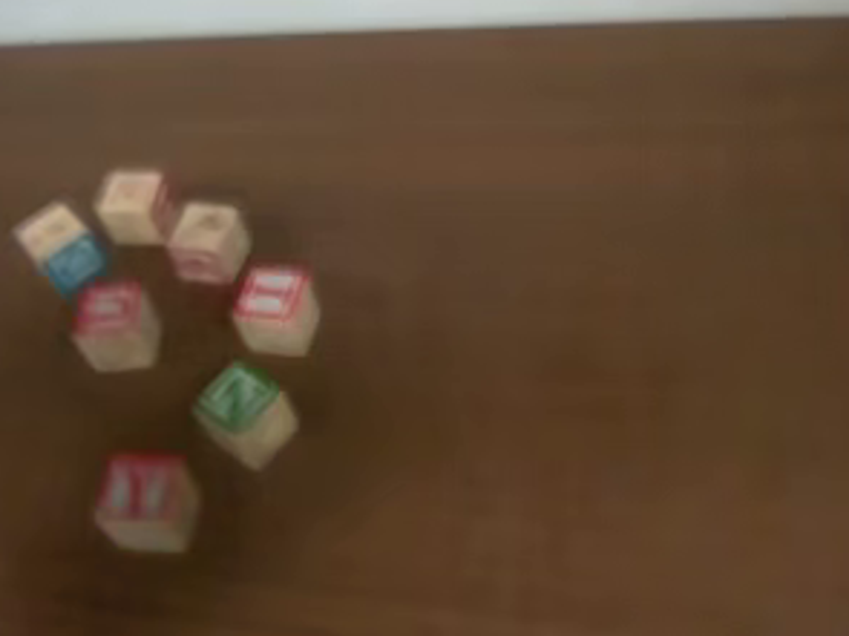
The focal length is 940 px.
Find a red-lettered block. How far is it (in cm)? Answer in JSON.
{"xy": [145, 502], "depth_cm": 38.9}
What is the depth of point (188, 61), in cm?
65.0
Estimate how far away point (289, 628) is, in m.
0.376
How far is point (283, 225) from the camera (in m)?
0.530
